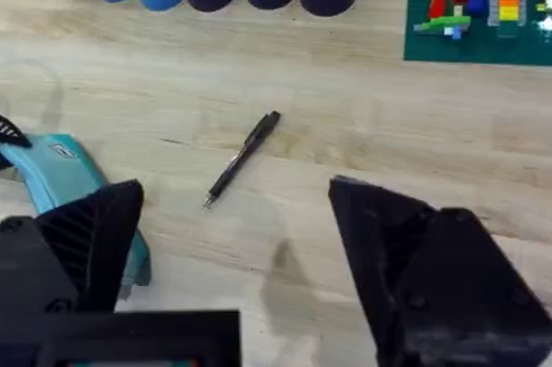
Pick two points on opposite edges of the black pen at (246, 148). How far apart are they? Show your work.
Physical size ≈ 13.5 cm
Endpoints: (206, 199), (277, 112)
Apparent size = sqrt((277 - 206)^2 + (199 - 112)^2) = 112 px
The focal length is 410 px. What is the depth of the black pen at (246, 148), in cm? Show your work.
Distance from the camera = focal length * physical size / apparent size = 410 * 13.5 / 112 = 49.4 cm
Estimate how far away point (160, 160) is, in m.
0.521
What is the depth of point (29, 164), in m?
0.461
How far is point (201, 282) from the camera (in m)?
0.462
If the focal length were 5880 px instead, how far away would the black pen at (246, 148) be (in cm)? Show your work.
Distance from the camera = focal length * physical size / apparent size = 5880 * 13.5 / 112 = 708.8 cm
